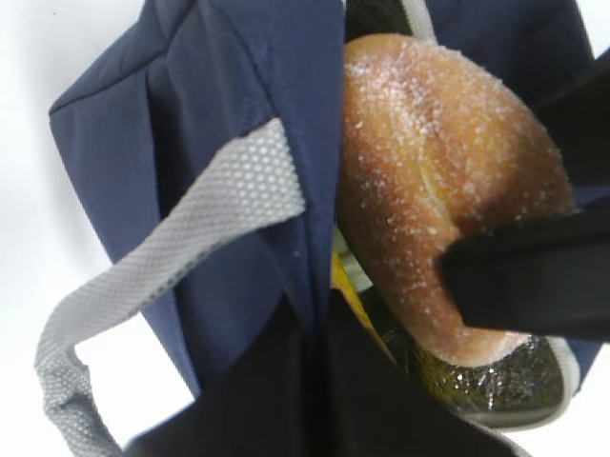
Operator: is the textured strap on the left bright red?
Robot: no, it's light grey
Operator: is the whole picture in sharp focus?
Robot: no, it's a bit soft overall, and the dark parts closest to the camera are blurry.
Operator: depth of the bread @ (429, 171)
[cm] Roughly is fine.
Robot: 11 centimetres or so.
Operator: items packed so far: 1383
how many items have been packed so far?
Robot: 1383 items have been packed so far.
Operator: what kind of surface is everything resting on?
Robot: it's a plain white surface.
